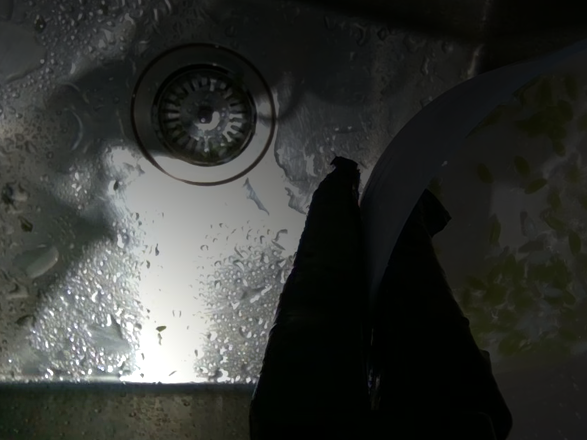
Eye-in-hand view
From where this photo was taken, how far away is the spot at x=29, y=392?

About 43.5 centimetres.

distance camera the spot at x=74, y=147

About 38.0 centimetres.

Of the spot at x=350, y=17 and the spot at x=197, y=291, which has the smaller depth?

The spot at x=350, y=17.

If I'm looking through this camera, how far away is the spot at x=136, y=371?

About 45.4 centimetres.

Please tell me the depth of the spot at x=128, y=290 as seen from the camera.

About 42.6 centimetres.

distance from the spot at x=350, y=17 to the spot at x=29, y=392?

About 44.5 centimetres.

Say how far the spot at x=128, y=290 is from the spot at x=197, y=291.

About 6.2 centimetres.

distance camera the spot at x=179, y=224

About 41.3 centimetres.

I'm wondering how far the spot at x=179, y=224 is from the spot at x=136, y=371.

About 15.9 centimetres.

